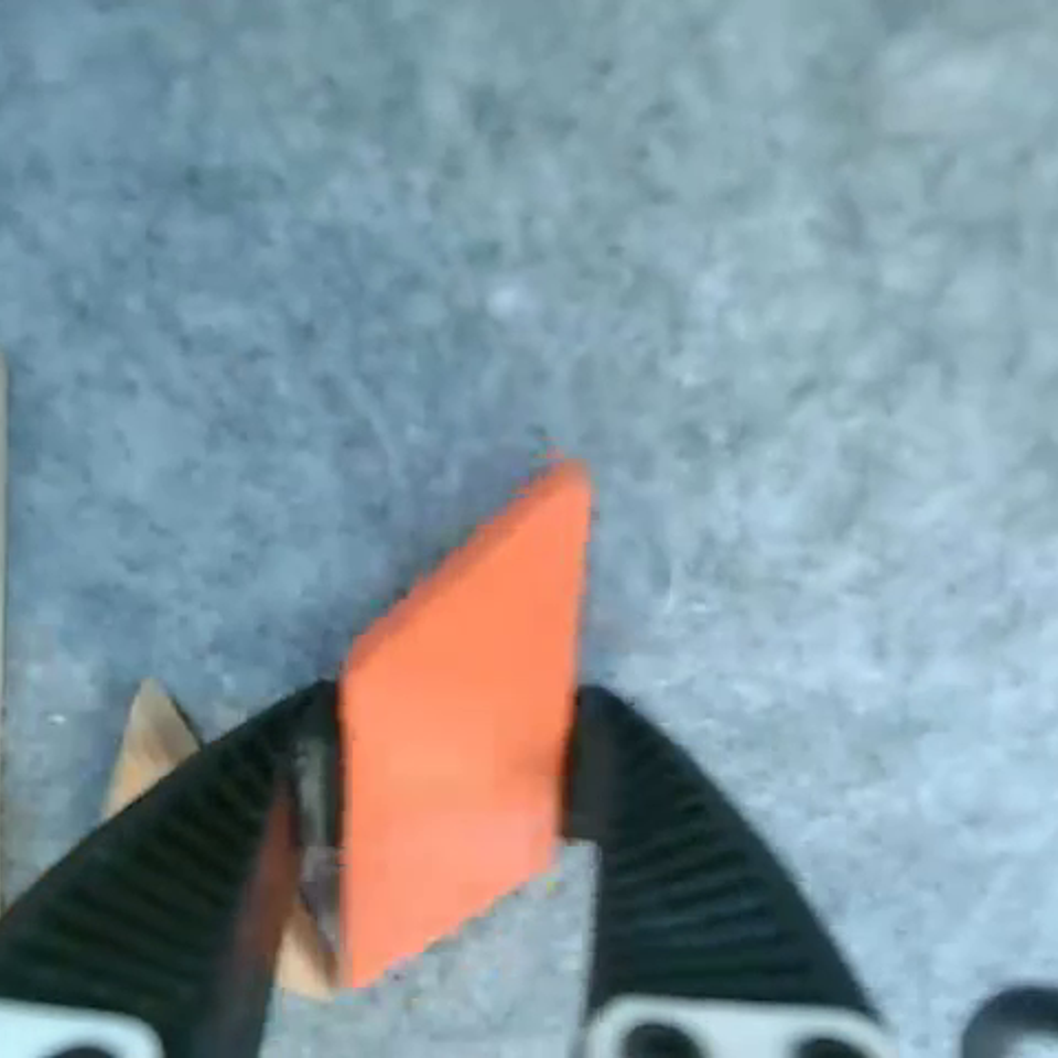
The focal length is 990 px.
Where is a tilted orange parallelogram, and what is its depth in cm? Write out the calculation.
Location: (466, 664)
Endpoints: (338, 712), (567, 733)
Apparent size = √((567 − 338)² + (733 − 712)²) = 230 px
Physical size ≈ 2.5 cm
Distance from the camera = focal length × physical size ÷ apparent size = 990 × 2.5 ÷ 230 = 10.8 cm
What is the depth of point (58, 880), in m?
0.09
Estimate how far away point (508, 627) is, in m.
0.10
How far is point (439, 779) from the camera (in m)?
0.11
